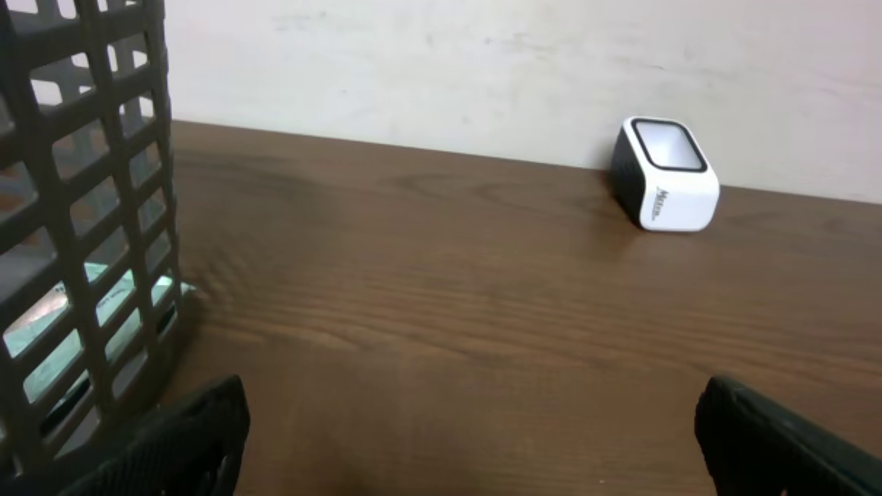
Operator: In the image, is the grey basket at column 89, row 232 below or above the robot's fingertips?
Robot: Above
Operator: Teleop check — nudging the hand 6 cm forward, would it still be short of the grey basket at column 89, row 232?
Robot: Yep
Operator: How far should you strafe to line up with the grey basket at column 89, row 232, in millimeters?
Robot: Left by 138 mm
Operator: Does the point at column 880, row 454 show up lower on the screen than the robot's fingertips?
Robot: Yep
